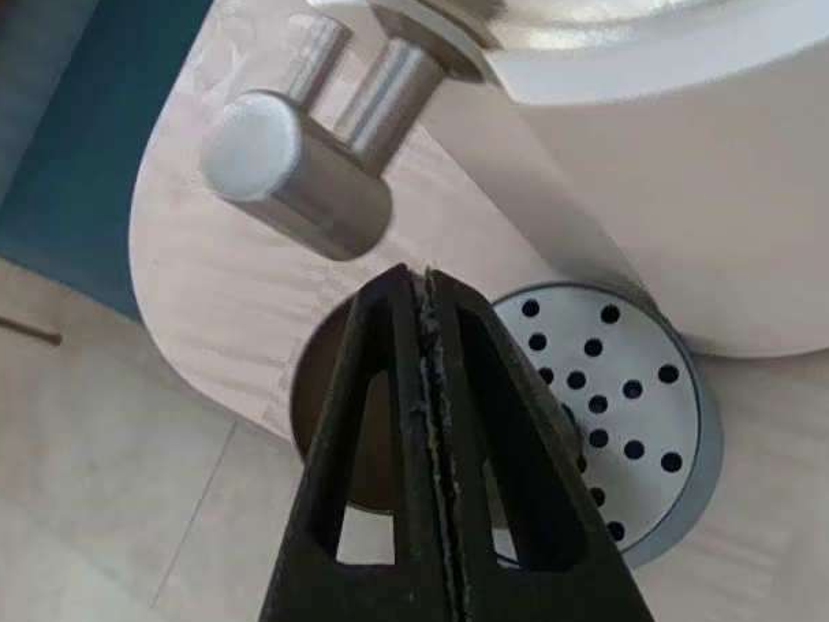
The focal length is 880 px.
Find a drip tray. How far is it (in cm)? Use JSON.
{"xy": [634, 405], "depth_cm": 34.5}
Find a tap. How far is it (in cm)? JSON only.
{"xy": [294, 178], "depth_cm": 18.8}
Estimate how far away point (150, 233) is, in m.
0.584
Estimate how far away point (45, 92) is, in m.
1.200
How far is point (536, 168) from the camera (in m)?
0.271
